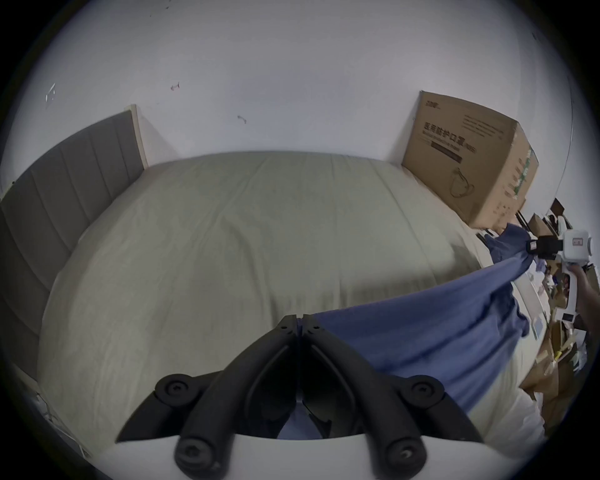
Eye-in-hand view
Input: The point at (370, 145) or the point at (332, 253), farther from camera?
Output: point at (370, 145)
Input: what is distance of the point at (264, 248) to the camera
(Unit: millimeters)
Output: 328
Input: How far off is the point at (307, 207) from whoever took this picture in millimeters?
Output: 438
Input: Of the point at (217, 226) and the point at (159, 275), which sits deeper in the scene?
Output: point at (217, 226)
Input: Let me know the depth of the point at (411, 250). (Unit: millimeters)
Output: 360
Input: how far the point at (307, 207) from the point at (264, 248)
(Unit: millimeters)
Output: 168
